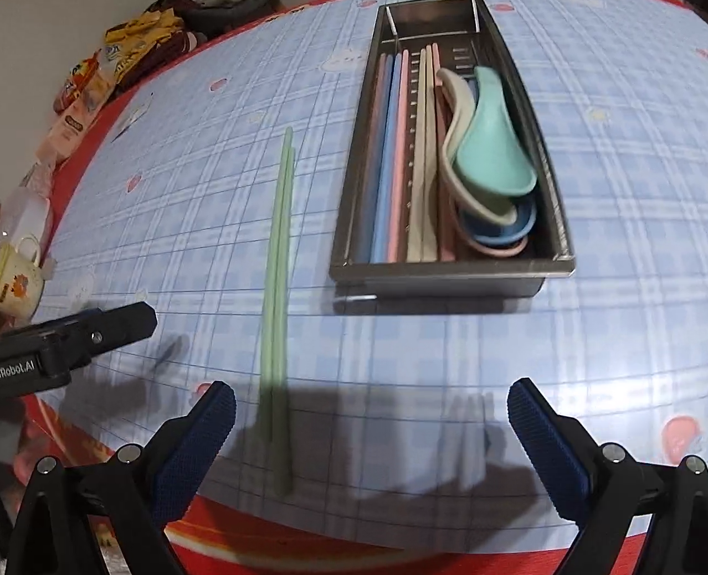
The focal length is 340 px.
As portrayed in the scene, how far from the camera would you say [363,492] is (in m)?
0.14

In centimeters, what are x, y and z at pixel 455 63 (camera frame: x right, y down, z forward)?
(8.1, -18.5, 22.8)

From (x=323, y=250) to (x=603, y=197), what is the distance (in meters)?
0.17

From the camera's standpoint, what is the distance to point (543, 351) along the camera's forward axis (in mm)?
135

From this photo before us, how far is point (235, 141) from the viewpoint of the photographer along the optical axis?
0.27m

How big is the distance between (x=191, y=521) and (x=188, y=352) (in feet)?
0.36

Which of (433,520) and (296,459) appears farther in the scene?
(296,459)

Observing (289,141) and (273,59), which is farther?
(273,59)

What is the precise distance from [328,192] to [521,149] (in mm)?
120

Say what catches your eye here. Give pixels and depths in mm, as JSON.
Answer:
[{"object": "metal tray", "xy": [460, 277], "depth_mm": 120}, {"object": "green chopsticks", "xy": [278, 294], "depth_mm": 188}, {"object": "table", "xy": [648, 166], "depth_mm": 145}]

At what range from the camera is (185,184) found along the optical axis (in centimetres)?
27.4

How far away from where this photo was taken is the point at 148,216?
0.913 feet

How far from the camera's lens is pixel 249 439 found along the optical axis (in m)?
0.16

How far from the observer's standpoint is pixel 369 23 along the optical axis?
1.003 feet

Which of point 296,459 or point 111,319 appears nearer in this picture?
point 111,319

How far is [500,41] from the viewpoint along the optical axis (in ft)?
0.56

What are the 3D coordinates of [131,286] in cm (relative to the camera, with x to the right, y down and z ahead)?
(-19.1, -0.1, 24.7)

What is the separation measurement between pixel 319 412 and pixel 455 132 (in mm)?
156
